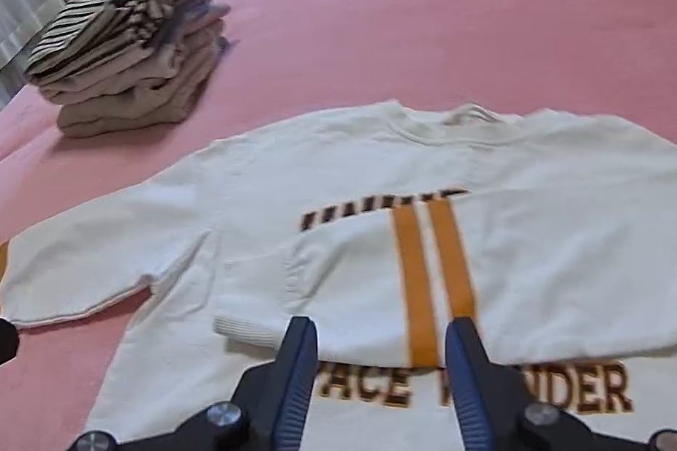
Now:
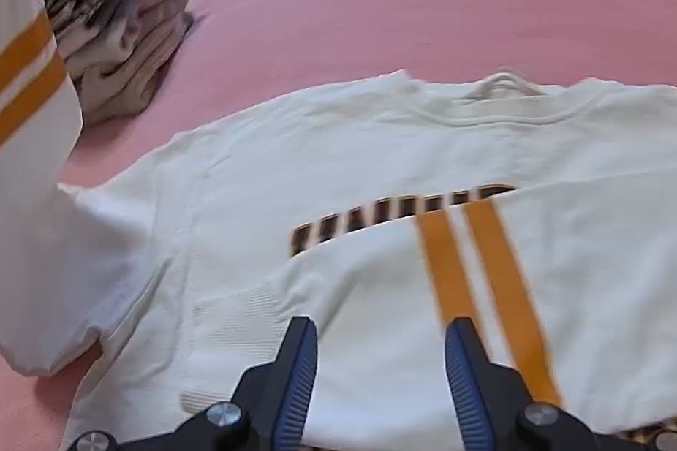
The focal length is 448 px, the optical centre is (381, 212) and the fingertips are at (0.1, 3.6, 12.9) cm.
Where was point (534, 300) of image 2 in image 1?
[471, 269]
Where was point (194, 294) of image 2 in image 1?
[225, 256]
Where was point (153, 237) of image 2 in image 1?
[195, 215]
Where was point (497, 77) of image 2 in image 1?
[467, 108]
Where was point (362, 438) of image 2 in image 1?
[339, 351]
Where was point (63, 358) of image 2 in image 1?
[118, 299]
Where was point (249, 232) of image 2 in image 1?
[268, 215]
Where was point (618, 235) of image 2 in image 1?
[545, 229]
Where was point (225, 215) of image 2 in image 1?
[252, 202]
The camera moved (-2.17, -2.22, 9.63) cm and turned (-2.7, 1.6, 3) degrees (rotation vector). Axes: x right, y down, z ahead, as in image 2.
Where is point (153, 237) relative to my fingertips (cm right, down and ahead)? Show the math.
Same point in image 1: (195, 215)
Lens distortion: noticeable, but triangulation still works here
With the camera's turn undone = (195, 215) rotated by (2.7, -1.6, -3) degrees = (180, 204)
Disparity in y = 204 - 237 = -33 px
Pixels from centre = 204 - 212 = -8 px
Depth = (focal length × move down - pixels from centre × move ahead) / disparity = (448 × (-2.22) - (-8) × 9.63) / (-33) = (-994.56 - (-77.04)) / (-33) = -917.52 / (-33) = 27.8 cm
Right of the camera ≈ -15.6 cm
Down from the camera ≈ 1.7 cm
Offset = (right, down, depth) - fingertips = (-15.6, 1.7, 27.8) - (0.1, 3.6, 12.9) = (-15.7, -1.9, 14.9) cm
Between the fingers? no
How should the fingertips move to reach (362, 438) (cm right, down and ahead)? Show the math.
Same point in image 1: (339, 351)
Lens distortion: too large to triangulate
Depth ≈ 18.0 cm
Right of the camera ≈ -0.8 cm
Down from the camera ≈ 10.0 cm
Offset = (right, down, depth) - fingertips = (-0.8, 10.0, 18.0) - (0.1, 3.6, 12.9) = (-0.9, 6.4, 5.1) cm
Between the fingers? no
